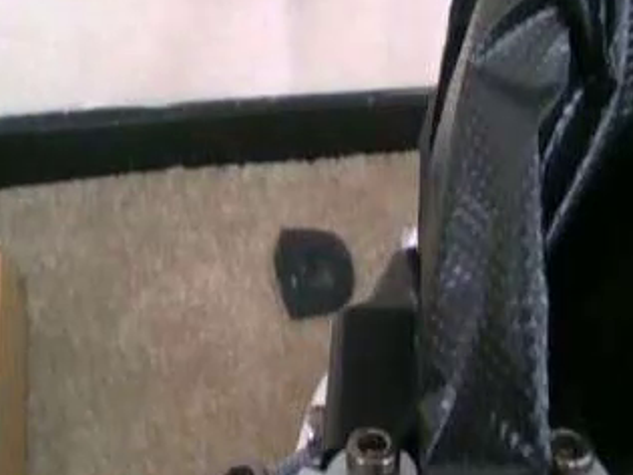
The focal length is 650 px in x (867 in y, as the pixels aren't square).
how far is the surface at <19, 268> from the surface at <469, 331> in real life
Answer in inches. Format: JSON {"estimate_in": 17.7}
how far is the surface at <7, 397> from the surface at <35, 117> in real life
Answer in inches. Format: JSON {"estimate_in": 6.1}
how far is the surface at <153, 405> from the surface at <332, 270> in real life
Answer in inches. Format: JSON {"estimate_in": 6.0}
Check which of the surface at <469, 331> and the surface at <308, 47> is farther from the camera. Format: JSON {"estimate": "surface at <308, 47>"}
